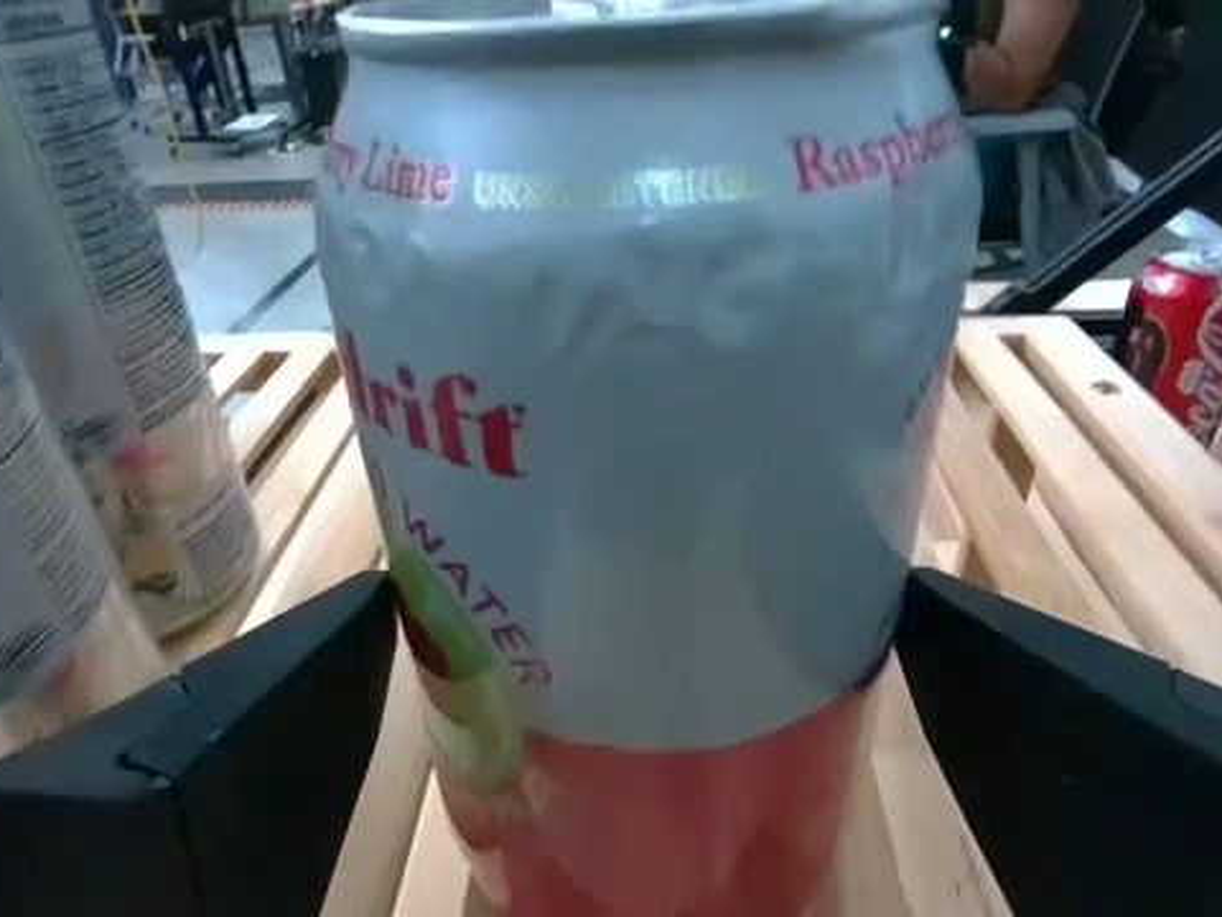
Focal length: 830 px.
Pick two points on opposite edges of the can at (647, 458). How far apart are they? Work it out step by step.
Physical size ≈ 5.3 cm
Edges: (365, 458), (927, 458)
Size in the image = 927 - 365 = 562 px
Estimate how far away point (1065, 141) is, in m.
1.524
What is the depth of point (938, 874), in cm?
13.0
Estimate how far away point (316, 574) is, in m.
0.196
